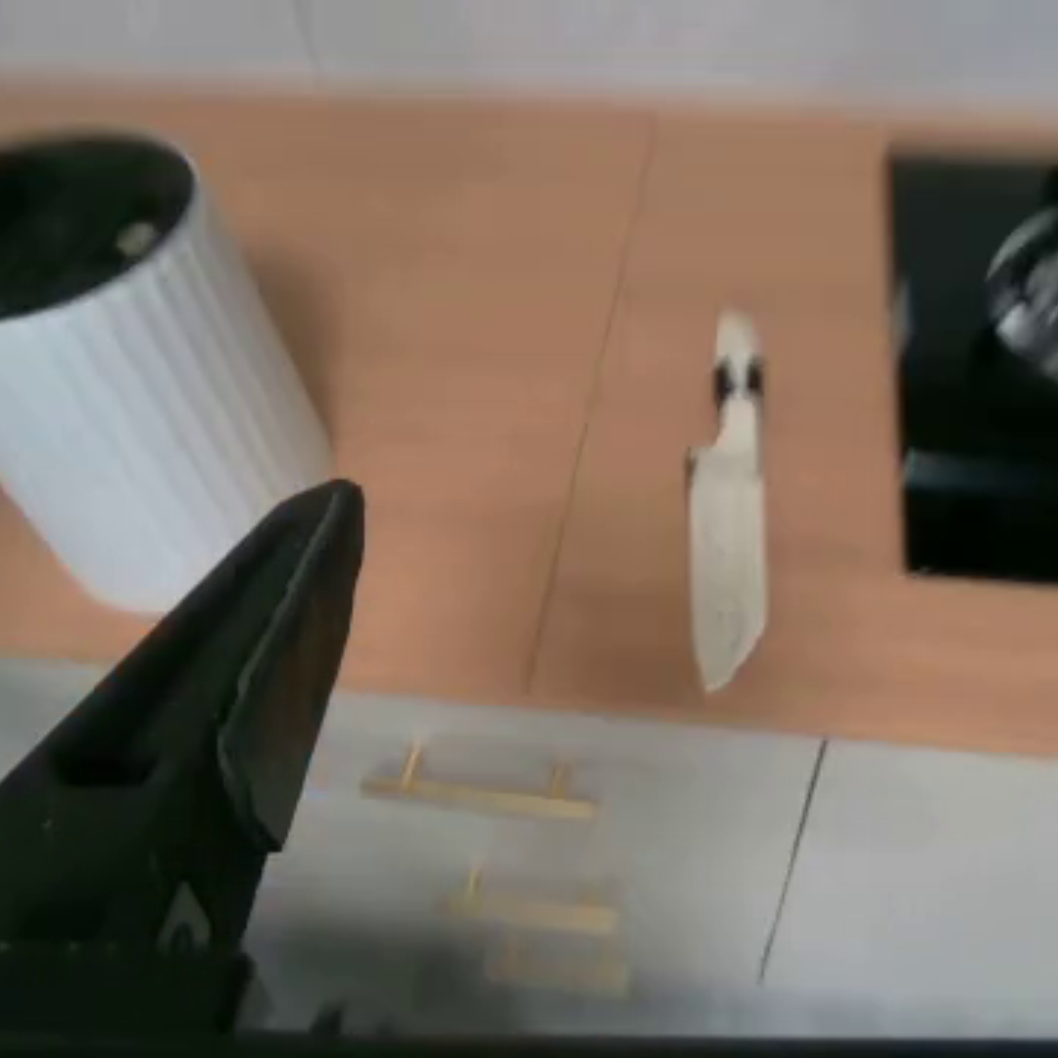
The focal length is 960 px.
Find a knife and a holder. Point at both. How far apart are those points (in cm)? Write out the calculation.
Knife: at (730, 545), depth ~ 51.0 cm
Holder: at (86, 368), depth ~ 38.3 cm
Difference across the image ~ 27.8 cm
Depth difference = 51.0 - 38.3 = 12.7 cm
Distance = sqrt(difference across the image**2 + depth difference**2) = sqrt(27.8**2 + 12.7**2) = 30.6 cm
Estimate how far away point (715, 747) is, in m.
0.510
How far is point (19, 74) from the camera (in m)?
0.847
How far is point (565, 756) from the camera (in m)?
0.552
